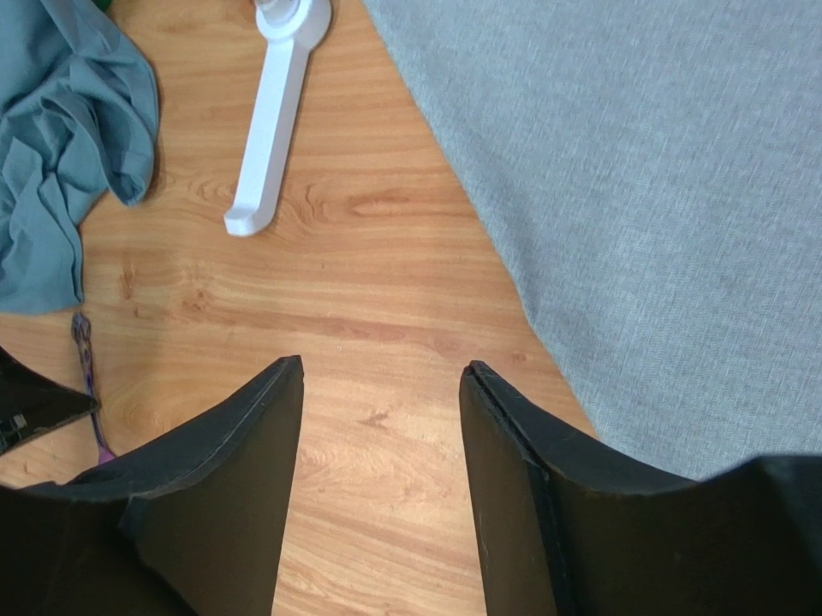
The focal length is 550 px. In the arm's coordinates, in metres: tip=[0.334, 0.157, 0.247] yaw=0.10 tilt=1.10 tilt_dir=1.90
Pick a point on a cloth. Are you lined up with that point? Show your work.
Cloth: at (686, 139)
Where the gripper would land if it went straight down: (529, 387)
Error right in the picture ≈ 0.102 m
Error up in the picture ≈ 0.145 m
Picture right, in the arm's axes = (cos(yaw), sin(yaw)) = (cos(0.10), sin(0.10)) = (0.995, 0.100)
Picture up, in the arm's axes = (-sin(yaw), cos(yaw)) = (-0.100, 0.995)
Move = error right × picture right + error up × picture up = 0.102 × (0.995, 0.100) + 0.145 × (-0.100, 0.995) = (0.087, 0.154) m
New position = tip + move = (0.334, 0.157) + (0.087, 0.154) = (0.421, 0.311) m
Distance to move = √(0.087² + 0.154²) = 0.177 m
Lined up (within 0.02 m)? 0.177 ≥ 0.02, so no
